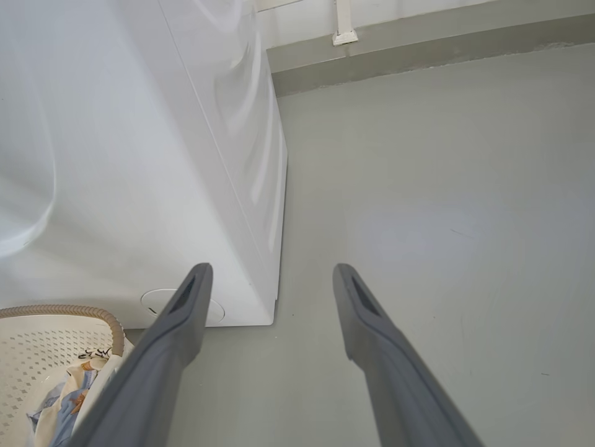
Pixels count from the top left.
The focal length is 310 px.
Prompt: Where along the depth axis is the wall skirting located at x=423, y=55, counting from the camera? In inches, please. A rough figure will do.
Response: approximately 32 in

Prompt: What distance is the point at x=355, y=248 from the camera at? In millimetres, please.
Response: approximately 498 mm

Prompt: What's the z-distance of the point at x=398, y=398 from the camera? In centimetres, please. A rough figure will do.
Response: approximately 7 cm

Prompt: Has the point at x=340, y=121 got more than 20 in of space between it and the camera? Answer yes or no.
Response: yes

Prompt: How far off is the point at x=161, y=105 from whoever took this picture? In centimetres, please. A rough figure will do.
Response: approximately 19 cm

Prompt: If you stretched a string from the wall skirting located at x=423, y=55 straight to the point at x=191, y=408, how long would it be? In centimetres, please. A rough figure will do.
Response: approximately 93 cm

